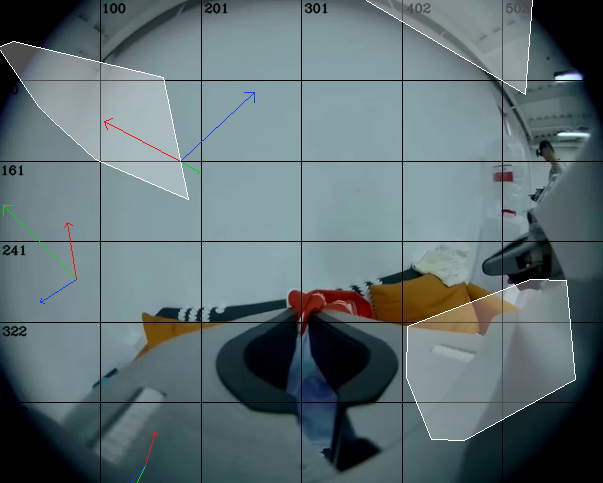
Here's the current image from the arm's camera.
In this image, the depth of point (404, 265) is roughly 55.6 cm.
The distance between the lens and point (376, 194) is 47.6 cm.
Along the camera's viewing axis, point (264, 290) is 51.3 cm out.
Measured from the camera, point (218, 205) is 43.5 cm away.
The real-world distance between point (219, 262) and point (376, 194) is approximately 62.9 cm.
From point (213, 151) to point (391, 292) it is 77.5 cm.
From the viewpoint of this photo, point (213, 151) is 39.4 cm away.
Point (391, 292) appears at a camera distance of 41.9 cm.
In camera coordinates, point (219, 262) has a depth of 47.5 cm.
